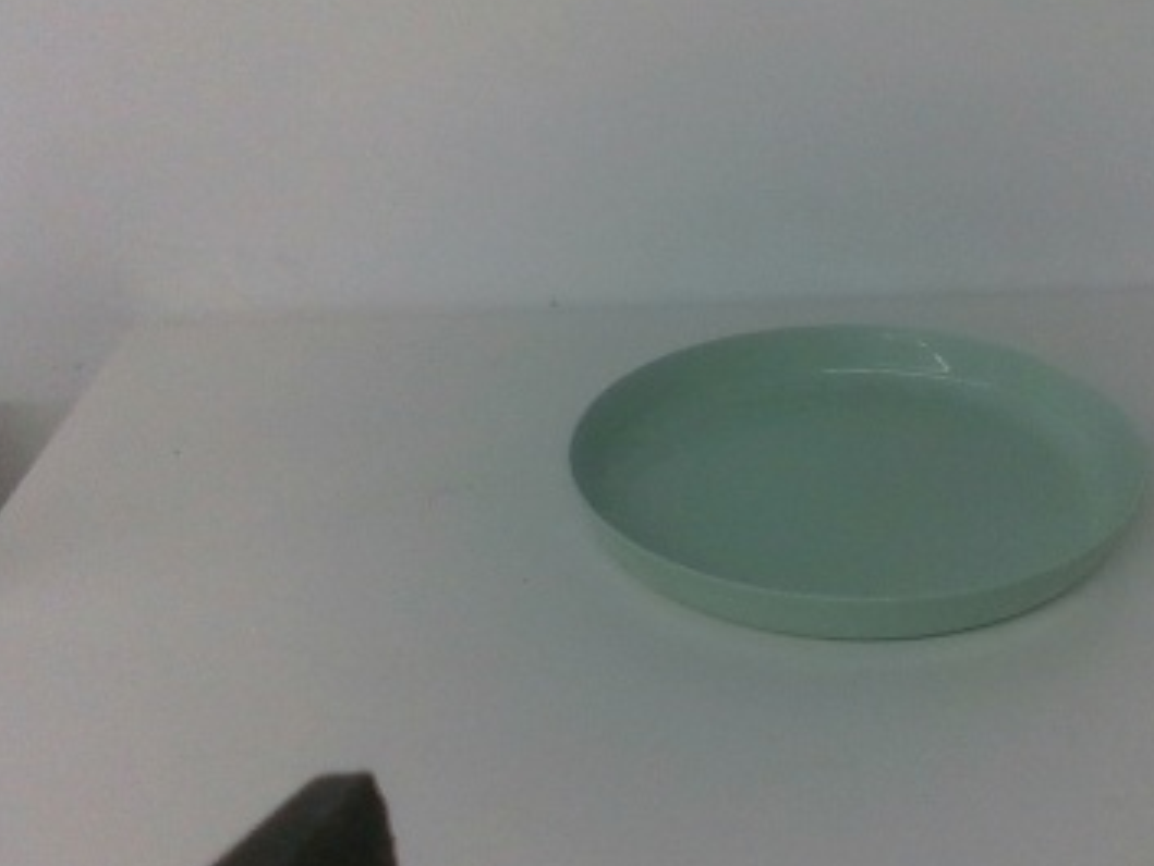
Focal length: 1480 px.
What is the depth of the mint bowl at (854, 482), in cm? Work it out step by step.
Physical size ≈ 18.0 cm
Edge pixels: (573, 482), (1142, 482)
Size in pixels = 1142 − 573 = 569 px
Depth = focal length × physical size ÷ size in pixels = 1480 × 18.0 ÷ 569 = 46.8 cm
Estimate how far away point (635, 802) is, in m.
0.35
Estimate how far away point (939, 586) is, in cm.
43.1
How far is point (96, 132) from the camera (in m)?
0.58
